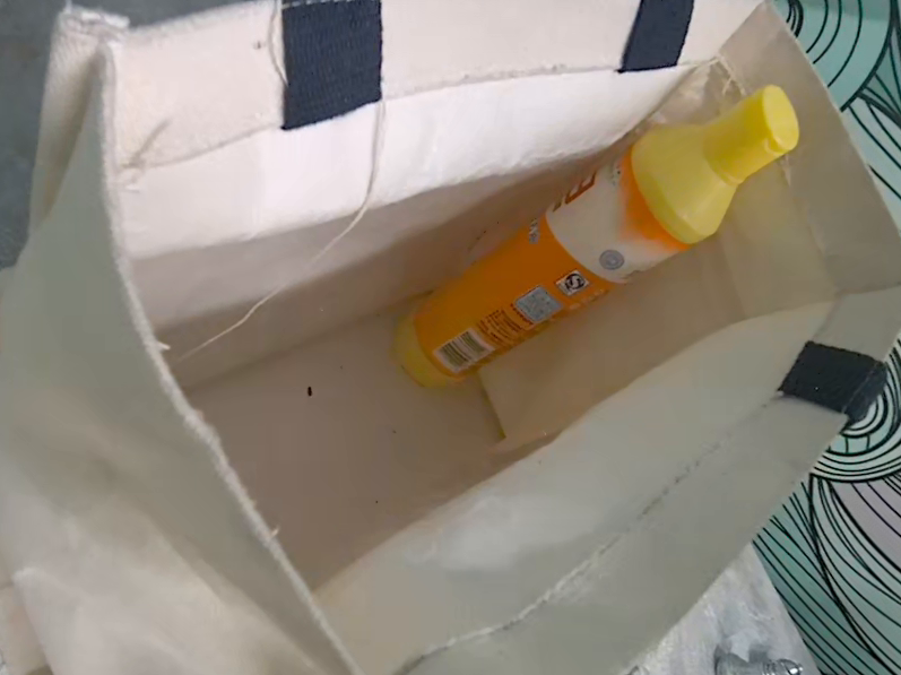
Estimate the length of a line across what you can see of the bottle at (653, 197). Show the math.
Actual size ≈ 24.4 cm
Edge pixels: (393, 347), (795, 117)
Apparent size = sqrt((795 - 393)^2 + (347 - 117)^2) = 463 px
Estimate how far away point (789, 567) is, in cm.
70.8
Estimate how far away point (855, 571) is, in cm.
66.9
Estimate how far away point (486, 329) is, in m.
0.43
